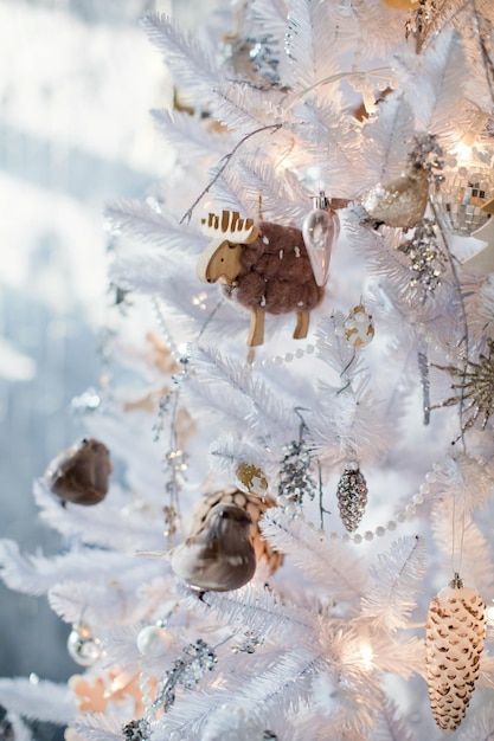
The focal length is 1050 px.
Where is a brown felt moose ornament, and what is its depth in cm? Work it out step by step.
Location: (260, 269)
Opposite edges: (207, 218), (308, 316)
Span in pixels = √((308 − 207)² + (316 − 218)²) = 141 px
Actual span ≈ 9.7 cm
Depth = focal length × actual span ÷ span in pixels = 1050 × 9.7 ÷ 141 = 72.2 cm
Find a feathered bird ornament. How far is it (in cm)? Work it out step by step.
Location: (218, 552)
Opposite edges: (193, 586), (245, 511)
Span in pixels = √((245 − 193)² + (586 − 511)²) = 91 px
Actual span ≈ 6.2 cm
Depth = focal length × actual span ÷ span in pixels = 1050 × 6.2 ÷ 91 = 71.5 cm
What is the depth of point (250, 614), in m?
0.732
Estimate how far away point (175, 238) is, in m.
0.803
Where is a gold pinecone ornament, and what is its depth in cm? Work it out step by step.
Location: (453, 651)
Opposite edges: (447, 732), (457, 575)
Span in pixels = √((457 − 447)² + (732 − 575)²) = 157 px
Actual span ≈ 10.1 cm
Depth = focal length × actual span ÷ span in pixels = 1050 × 10.1 ÷ 157 = 67.5 cm
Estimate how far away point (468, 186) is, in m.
0.664
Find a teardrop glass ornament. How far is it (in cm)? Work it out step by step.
Location: (320, 237)
Opposite edges: (319, 284), (321, 193)
Span in pixels = √((321 − 319)² + (284 − 193)²) = 91 px
Actual span ≈ 5.9 cm
Depth = focal length × actual span ÷ span in pixels = 1050 × 5.9 ÷ 91 = 68.1 cm
